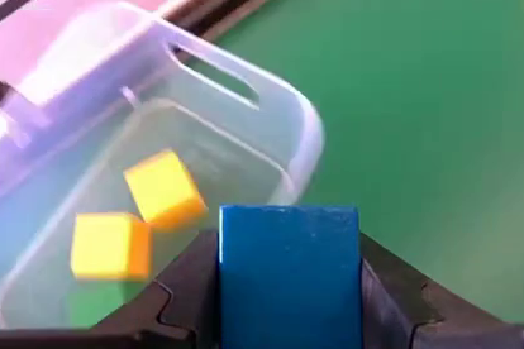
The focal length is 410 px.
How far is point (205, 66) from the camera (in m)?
0.281
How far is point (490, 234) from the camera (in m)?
0.217
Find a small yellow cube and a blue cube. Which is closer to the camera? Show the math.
Small yellow cube: pixel (167, 196), depth ~ 21.2 cm
Blue cube: pixel (291, 304), depth ~ 8.1 cm
Depths: 8.1 < 21.2
Answer: blue cube
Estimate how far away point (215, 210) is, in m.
0.246
